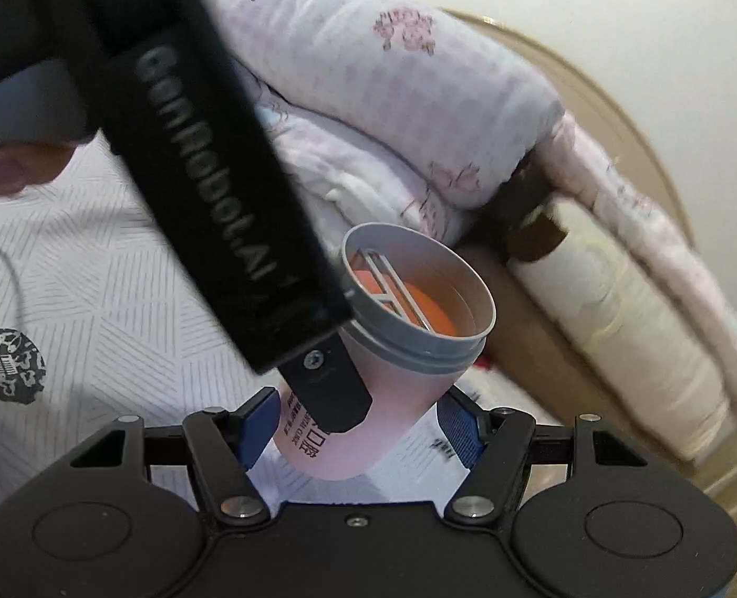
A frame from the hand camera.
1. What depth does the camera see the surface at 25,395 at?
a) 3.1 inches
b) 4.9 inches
b
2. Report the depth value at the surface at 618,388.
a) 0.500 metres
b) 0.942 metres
a
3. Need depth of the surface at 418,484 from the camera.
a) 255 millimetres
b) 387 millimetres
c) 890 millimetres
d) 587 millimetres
a
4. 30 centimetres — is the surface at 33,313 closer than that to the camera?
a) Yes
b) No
a
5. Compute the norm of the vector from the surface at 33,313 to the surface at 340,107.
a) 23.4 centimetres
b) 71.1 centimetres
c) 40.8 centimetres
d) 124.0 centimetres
c
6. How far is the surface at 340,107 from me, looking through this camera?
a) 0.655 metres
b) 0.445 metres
b
